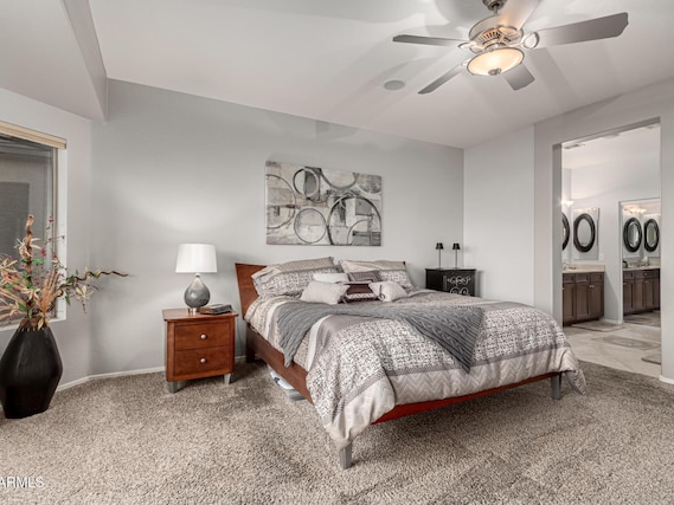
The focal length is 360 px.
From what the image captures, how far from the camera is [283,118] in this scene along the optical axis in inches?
161

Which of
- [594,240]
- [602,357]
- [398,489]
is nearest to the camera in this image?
[398,489]

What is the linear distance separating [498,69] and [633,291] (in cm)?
610

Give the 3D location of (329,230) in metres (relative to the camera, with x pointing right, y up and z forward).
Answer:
(-0.08, 0.27, 4.32)

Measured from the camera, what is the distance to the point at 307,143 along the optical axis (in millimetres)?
4232

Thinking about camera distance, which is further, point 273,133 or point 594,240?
point 594,240

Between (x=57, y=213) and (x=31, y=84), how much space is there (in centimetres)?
103

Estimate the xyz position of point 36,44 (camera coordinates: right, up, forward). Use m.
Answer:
(-1.74, 1.21, 2.11)

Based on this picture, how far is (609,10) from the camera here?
90.4 inches

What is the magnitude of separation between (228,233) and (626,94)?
417cm

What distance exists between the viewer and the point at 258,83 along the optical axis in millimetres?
3365

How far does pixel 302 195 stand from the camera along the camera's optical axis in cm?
416

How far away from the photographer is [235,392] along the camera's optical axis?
2.93m

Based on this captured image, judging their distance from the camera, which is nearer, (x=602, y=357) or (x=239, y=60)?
(x=239, y=60)

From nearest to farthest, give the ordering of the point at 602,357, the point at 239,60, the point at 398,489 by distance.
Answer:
the point at 398,489, the point at 239,60, the point at 602,357

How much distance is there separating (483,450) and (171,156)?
3508mm

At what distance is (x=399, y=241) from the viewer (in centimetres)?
486

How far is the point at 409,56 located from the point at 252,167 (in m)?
1.92

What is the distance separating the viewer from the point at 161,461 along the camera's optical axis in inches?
75.8

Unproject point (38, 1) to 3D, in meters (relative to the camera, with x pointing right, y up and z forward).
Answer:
(-1.46, 1.23, 1.78)

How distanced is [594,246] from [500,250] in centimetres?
290

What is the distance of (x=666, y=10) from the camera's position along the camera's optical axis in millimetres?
2302

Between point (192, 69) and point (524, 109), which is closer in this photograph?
point (192, 69)
